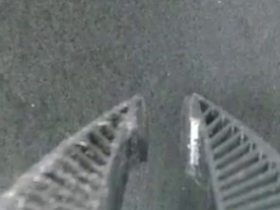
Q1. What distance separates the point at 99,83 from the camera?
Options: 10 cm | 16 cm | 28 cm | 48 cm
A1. 16 cm

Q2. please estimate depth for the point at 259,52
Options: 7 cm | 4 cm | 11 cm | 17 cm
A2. 17 cm

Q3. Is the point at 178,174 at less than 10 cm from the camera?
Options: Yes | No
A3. No

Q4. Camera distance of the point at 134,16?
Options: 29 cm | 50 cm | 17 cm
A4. 17 cm

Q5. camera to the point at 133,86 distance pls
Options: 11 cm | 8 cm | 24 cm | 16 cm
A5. 16 cm

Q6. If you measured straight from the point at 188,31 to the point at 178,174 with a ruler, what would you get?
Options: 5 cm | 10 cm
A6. 5 cm

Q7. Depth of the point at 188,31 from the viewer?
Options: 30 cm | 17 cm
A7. 17 cm

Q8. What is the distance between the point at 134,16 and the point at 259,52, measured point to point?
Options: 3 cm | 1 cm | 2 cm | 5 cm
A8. 5 cm

